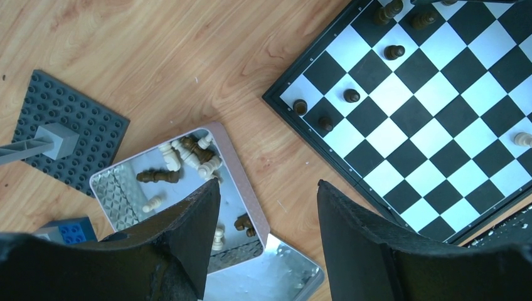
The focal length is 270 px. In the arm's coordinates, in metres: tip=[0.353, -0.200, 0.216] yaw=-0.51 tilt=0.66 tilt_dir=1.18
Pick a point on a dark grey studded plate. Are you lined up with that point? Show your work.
Dark grey studded plate: at (56, 103)
Spot straight below the gripper: (282, 129)
Offset right in the image ≈ -0.288 m
Offset up in the image ≈ 0.028 m
Image right, in the arm's axes = (cos(yaw), sin(yaw)) = (cos(-0.51), sin(-0.51)) = (0.873, -0.488)
Image up, in the arm's axes = (-sin(yaw), cos(yaw)) = (0.488, 0.873)
Move = offset right * image right + offset up * image up = -0.288 * (0.873, -0.488) + 0.028 * (0.488, 0.873) = (-0.238, 0.165) m
Goal = tip + move = (0.353, -0.200) + (-0.238, 0.165) = (0.115, -0.035) m
Length of the move = sqrt((-0.238)^2 + 0.165^2) = 0.290 m
Lined up (within 0.02 m)? 0.290 >= 0.02, so no
